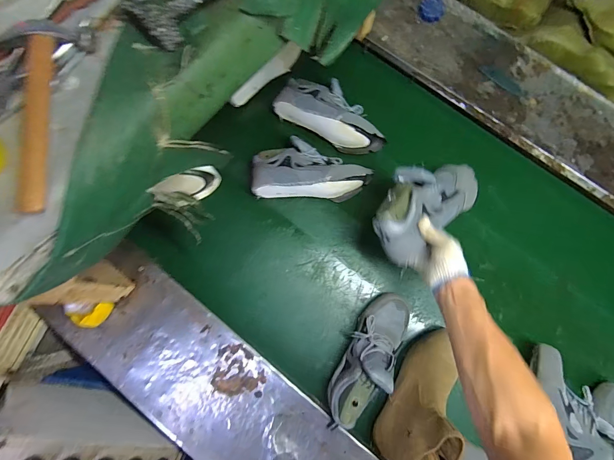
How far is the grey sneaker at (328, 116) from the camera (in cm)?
78.5
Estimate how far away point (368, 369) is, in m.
0.604
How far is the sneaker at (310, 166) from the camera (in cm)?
75.8
